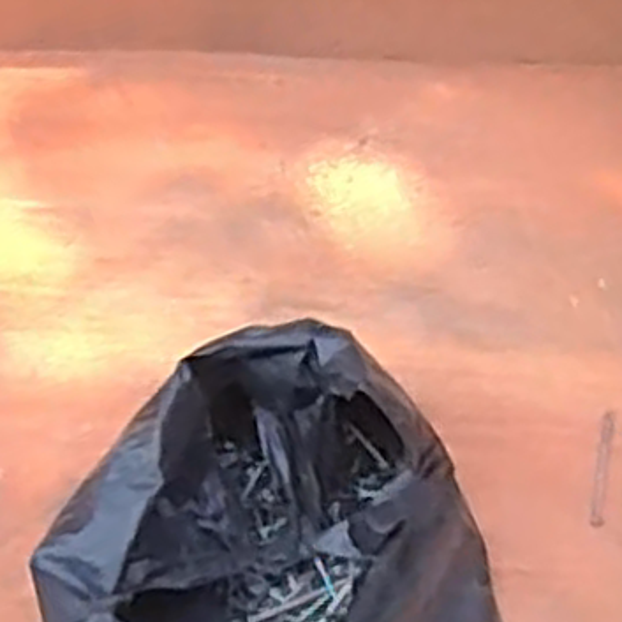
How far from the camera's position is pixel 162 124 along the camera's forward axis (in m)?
0.852

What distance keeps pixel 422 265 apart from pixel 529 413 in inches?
4.62

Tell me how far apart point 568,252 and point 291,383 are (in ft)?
0.803

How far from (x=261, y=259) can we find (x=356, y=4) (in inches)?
7.85

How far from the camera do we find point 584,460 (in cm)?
70.2

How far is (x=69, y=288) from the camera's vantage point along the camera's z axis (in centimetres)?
79.0

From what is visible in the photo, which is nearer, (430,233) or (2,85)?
(430,233)

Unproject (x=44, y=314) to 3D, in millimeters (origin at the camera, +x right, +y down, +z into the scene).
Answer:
(-169, 2, 779)

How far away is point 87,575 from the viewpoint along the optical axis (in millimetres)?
563

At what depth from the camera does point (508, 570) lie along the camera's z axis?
26.41 inches

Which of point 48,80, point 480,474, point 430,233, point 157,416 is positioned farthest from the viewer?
point 48,80

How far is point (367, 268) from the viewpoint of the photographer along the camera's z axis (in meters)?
0.781

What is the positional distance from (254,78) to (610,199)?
26.1cm

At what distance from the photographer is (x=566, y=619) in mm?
656

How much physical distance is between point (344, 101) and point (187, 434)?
0.335 metres

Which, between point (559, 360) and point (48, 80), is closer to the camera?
point (559, 360)

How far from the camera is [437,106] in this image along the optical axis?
84.7 cm

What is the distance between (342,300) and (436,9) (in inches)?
8.82

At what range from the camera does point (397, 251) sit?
2.574 feet

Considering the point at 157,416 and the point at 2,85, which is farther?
the point at 2,85

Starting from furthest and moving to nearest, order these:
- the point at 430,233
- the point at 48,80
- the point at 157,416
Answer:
the point at 48,80 > the point at 430,233 > the point at 157,416

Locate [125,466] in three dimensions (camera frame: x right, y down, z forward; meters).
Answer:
(-0.086, 0.072, 0.581)

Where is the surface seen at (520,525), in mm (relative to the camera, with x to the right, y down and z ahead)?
(113, 116, 686)
